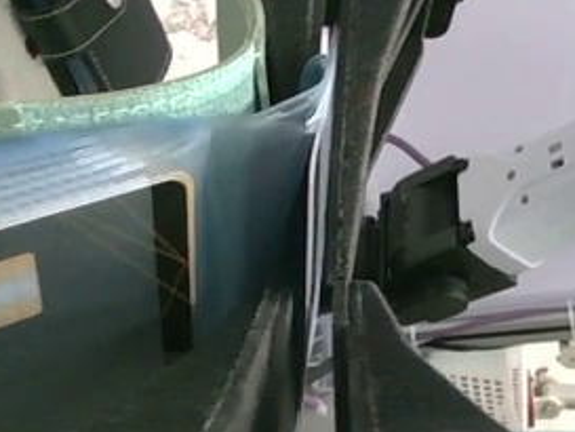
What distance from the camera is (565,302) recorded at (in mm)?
837

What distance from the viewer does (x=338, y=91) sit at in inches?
6.46

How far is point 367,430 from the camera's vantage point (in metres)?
0.079

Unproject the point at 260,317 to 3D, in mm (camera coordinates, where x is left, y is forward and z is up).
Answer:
(4, 121, -15)

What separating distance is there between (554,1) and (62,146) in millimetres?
700

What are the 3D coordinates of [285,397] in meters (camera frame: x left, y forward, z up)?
(0.000, 0.132, -0.029)

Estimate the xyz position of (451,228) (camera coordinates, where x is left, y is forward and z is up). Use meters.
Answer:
(-0.095, 0.472, -0.007)

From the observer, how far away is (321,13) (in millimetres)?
162

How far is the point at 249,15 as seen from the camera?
15.5cm

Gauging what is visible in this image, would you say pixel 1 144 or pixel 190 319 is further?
pixel 190 319

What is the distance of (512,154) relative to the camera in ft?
1.524

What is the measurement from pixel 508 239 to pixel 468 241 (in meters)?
0.023

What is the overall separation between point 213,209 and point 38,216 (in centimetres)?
2.7

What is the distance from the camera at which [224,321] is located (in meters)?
0.134

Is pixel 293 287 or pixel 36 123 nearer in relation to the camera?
pixel 36 123

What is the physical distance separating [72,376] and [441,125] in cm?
72.1

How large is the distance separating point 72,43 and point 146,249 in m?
0.216

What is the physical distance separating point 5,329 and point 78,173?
0.076 ft

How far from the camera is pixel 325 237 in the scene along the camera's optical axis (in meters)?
0.170

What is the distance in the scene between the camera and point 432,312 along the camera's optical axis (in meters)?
0.500
